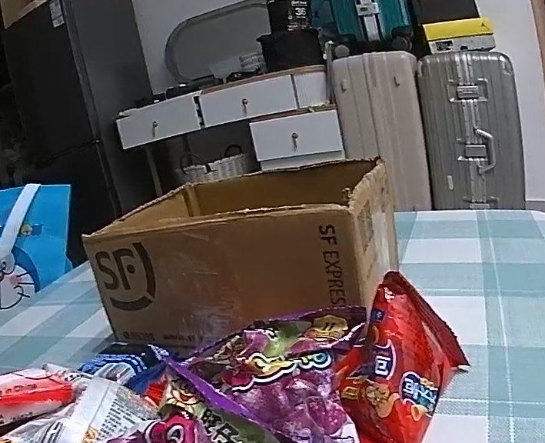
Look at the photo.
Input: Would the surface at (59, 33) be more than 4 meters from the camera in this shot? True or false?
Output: false
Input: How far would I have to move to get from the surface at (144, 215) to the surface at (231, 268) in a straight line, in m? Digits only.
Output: 0.16
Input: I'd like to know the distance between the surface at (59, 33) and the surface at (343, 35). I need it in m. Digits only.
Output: 1.39
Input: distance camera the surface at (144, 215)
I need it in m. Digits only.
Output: 0.42
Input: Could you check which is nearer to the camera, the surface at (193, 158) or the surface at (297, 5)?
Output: surface at (297, 5)
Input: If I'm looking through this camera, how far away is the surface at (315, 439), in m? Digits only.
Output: 0.21
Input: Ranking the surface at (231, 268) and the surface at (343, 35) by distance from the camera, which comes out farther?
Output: surface at (343, 35)
